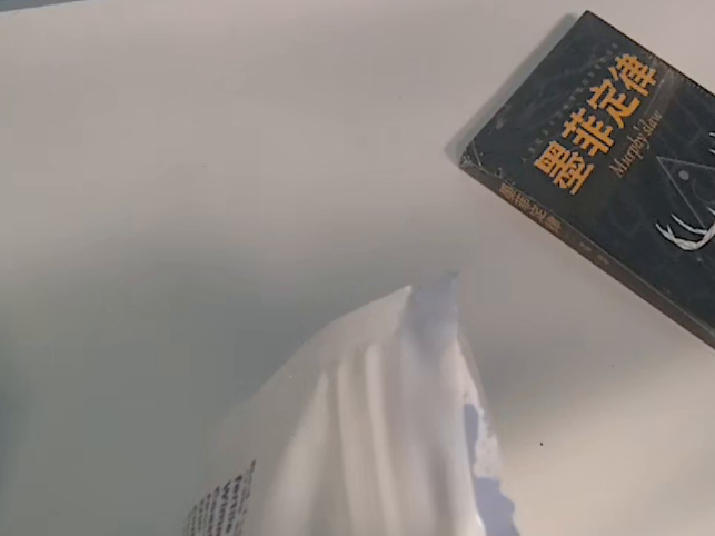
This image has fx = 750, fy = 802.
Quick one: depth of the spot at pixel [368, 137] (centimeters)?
It's roughly 39.4 cm from the lens.

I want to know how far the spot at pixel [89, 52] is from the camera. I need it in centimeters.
Close to 40.3 cm.

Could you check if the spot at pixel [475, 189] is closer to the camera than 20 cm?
No

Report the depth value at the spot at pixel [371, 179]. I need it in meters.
Approximately 0.381 m.

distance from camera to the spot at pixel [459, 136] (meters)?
The camera is 0.403 m from the spot at pixel [459, 136].

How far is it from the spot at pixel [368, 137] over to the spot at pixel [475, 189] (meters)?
Straight line: 0.062 m.

